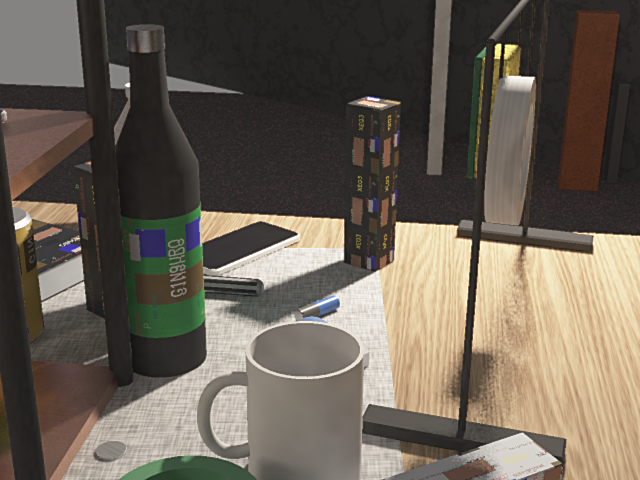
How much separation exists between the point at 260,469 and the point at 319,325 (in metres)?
0.113

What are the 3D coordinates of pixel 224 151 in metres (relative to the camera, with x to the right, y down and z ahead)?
(-0.435, -0.403, 4.288)

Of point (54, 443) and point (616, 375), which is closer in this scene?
point (54, 443)

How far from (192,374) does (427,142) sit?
12.147 ft

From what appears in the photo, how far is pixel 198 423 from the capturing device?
0.672 m

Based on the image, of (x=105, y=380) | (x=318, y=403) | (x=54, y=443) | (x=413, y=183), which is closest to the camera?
(x=318, y=403)

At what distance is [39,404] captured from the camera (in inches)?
30.26

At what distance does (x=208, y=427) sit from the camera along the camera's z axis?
0.673 metres

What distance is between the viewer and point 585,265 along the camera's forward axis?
3.522 feet

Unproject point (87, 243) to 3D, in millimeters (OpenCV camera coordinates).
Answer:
(-227, 3, 920)

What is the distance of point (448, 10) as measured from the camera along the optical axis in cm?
372.8

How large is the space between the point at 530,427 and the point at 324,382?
22.2cm

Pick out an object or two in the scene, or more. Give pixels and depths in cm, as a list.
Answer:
- mug (294, 407): 64.2 cm
- bottle (159, 220): 78.0 cm

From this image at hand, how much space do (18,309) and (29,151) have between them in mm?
117

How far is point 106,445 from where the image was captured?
2.417 feet

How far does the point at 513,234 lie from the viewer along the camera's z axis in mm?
1127

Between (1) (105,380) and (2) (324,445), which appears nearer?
(2) (324,445)

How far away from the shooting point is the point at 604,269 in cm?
106.4
